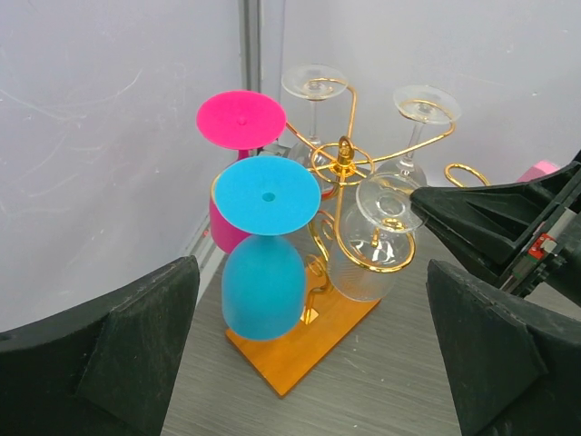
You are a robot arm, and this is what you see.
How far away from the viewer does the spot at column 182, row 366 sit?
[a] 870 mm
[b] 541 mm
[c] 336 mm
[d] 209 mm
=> b
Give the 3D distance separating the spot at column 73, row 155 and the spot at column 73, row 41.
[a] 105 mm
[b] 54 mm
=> a
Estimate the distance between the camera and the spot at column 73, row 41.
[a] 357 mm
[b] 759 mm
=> a
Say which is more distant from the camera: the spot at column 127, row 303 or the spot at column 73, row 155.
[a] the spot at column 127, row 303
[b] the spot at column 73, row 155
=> b
